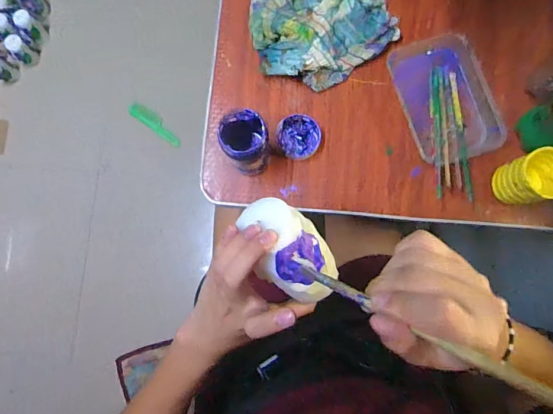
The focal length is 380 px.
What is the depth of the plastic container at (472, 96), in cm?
50.6
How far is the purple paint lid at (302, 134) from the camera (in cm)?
51.8
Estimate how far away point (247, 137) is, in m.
0.446
